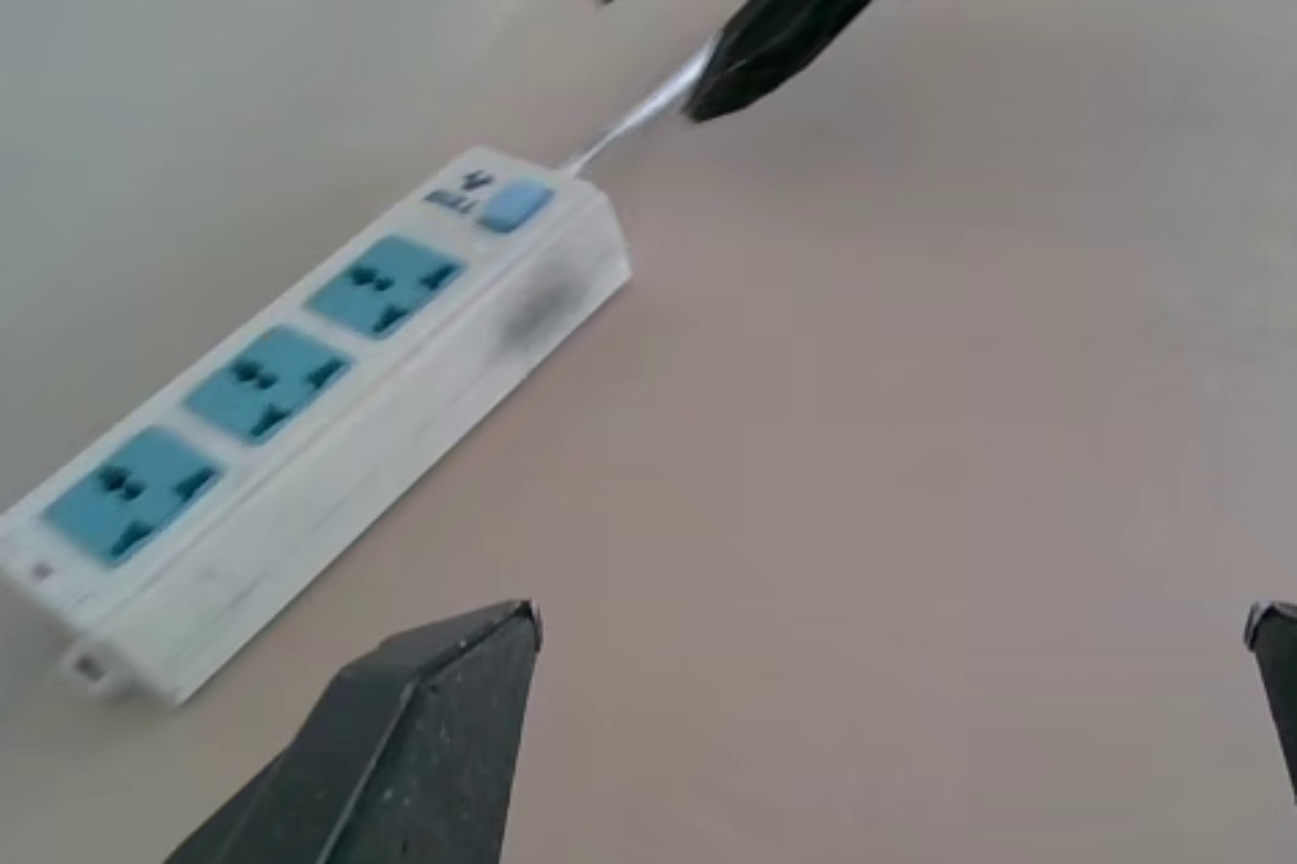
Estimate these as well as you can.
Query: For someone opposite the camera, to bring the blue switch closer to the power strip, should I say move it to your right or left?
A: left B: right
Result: B
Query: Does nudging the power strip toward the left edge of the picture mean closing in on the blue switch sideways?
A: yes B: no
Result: B
